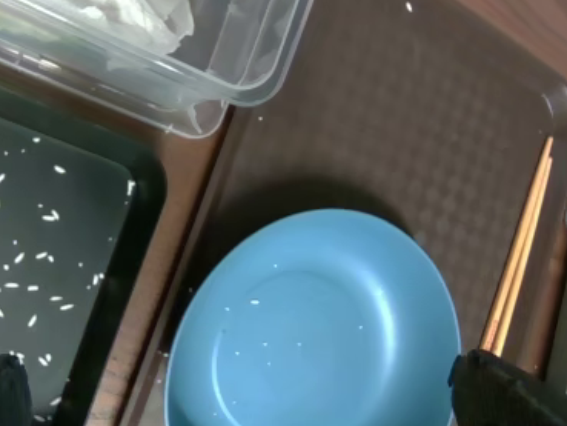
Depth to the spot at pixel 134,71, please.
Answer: Roughly 26.9 centimeters from the viewpoint.
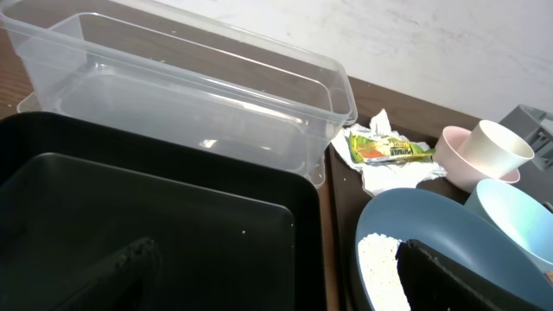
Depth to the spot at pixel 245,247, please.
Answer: Roughly 24.5 centimeters from the viewpoint.
